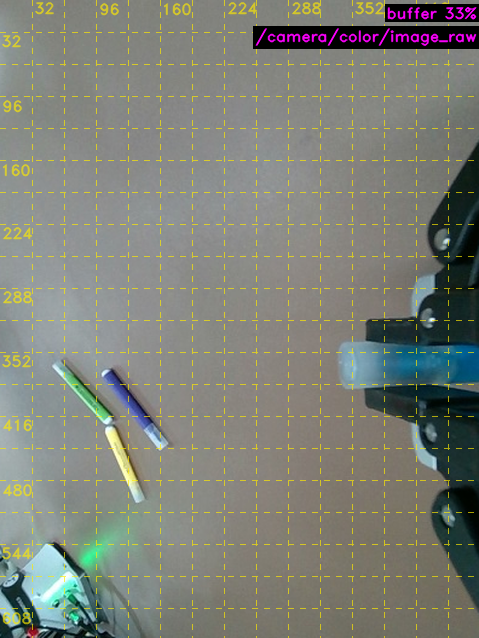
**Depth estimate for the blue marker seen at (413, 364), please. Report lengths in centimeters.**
14.7

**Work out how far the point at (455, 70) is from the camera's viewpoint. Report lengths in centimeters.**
27.5

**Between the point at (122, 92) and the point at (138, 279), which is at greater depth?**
point at (138, 279)

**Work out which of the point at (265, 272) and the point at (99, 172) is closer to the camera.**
point at (265, 272)

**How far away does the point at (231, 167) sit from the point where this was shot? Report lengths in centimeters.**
39.5

